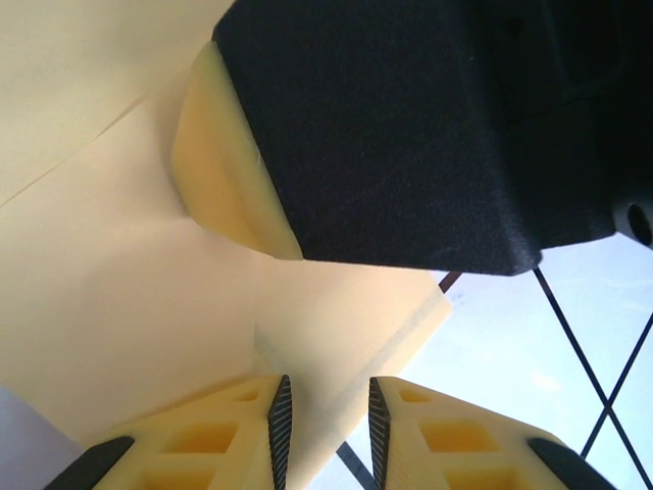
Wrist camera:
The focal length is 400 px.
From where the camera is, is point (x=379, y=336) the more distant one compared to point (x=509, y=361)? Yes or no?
no
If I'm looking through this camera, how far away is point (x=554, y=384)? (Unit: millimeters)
156 millimetres
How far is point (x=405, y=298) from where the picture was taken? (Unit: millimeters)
123 millimetres
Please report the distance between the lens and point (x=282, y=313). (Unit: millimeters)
103 millimetres
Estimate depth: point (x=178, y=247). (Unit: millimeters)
92 millimetres
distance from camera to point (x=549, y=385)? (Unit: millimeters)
154 millimetres
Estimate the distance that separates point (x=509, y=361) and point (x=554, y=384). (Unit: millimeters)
29 millimetres
